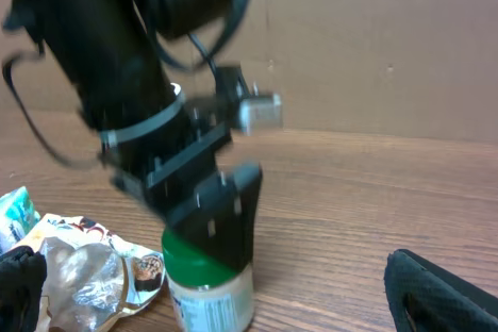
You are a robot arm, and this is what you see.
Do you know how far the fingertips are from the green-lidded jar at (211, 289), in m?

0.174 meters.

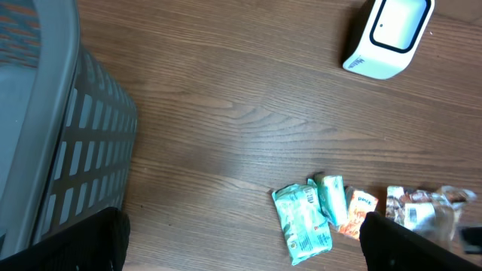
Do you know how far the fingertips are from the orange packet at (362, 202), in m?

0.366 meters.

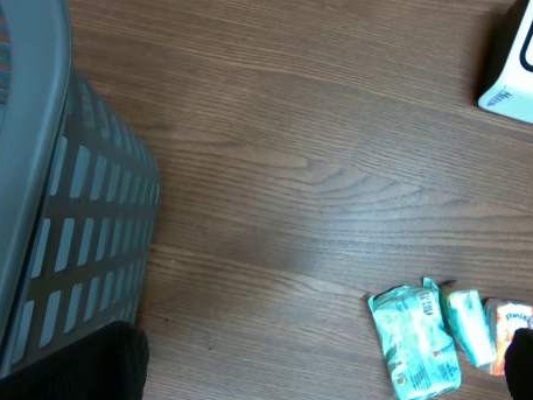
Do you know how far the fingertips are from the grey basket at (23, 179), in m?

0.109 meters.

